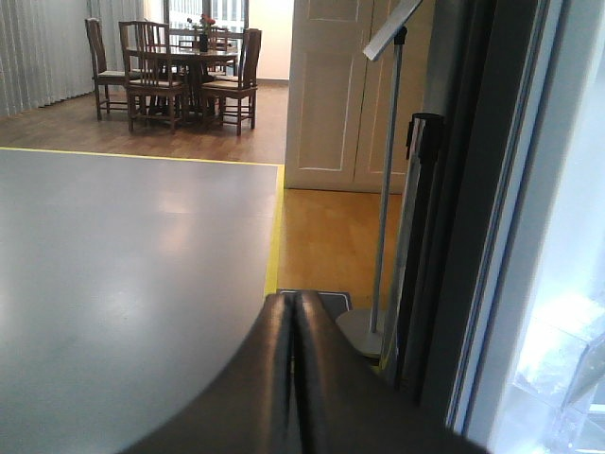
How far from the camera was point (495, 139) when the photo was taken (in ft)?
1.411

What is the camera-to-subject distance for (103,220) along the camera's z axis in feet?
8.495

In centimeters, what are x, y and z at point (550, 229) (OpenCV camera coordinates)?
(23.6, 2.0, 43.0)

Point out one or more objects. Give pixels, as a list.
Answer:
- sign stand (386,189)
- table (195,55)
- black post (416,218)

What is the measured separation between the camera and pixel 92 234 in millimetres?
2419

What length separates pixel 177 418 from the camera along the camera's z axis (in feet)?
0.216

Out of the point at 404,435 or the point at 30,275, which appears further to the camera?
the point at 30,275

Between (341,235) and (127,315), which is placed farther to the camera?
(341,235)

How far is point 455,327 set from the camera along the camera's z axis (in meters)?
0.496

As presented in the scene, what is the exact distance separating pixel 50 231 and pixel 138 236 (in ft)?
1.491

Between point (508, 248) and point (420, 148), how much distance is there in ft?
1.965

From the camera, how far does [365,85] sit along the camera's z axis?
10.410 feet

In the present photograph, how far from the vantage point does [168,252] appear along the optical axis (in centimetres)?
227.3

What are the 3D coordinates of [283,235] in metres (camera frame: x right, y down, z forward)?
(-0.046, 0.159, 2.553)

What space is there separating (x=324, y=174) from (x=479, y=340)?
2.950 meters

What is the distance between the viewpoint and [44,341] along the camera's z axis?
160.0 cm

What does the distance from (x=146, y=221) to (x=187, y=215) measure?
9.43 inches

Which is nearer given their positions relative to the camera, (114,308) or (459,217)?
(459,217)
